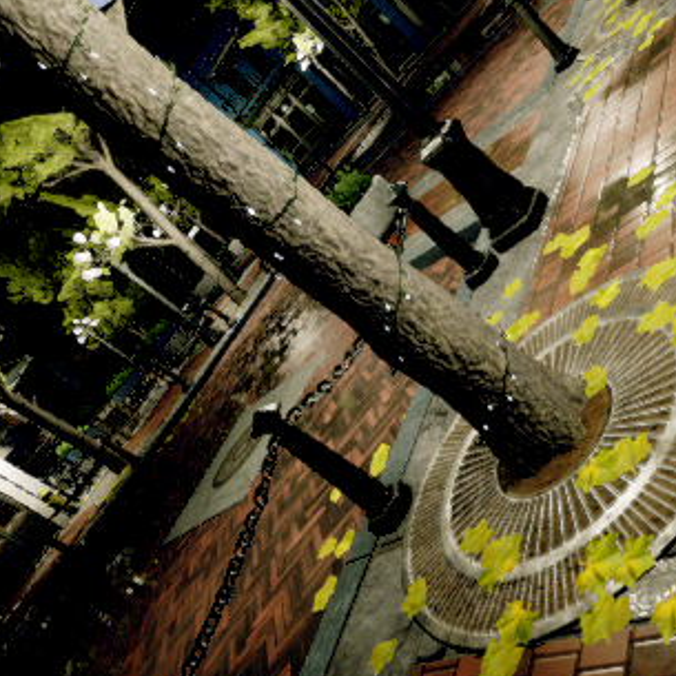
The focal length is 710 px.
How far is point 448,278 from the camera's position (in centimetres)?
606

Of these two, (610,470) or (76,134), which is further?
(76,134)

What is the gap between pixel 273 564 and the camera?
497 centimetres

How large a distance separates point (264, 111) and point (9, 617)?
27.7 m

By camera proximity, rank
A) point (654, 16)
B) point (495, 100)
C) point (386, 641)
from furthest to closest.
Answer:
point (495, 100), point (654, 16), point (386, 641)

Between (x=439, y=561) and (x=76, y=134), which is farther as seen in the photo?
(x=76, y=134)

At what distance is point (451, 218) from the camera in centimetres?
676

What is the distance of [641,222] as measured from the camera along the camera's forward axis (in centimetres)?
350

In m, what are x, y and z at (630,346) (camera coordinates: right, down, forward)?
(1.21, 0.04, 2.78)

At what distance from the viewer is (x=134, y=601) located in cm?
761

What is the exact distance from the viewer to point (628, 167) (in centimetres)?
412

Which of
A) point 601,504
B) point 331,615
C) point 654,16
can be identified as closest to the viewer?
point 601,504

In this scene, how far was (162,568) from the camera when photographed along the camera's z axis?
297 inches

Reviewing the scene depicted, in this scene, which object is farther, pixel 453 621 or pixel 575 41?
pixel 575 41

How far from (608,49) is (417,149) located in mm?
6617

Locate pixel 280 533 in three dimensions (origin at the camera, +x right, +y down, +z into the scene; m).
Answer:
(-0.40, 1.47, 5.29)

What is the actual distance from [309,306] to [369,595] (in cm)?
789

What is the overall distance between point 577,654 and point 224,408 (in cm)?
936

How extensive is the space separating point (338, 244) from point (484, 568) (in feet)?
4.34

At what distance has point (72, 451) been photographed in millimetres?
17731

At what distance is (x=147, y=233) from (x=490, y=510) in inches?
1408

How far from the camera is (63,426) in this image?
15.0 metres

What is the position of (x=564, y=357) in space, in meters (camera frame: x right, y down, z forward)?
(1.06, 0.10, 3.17)
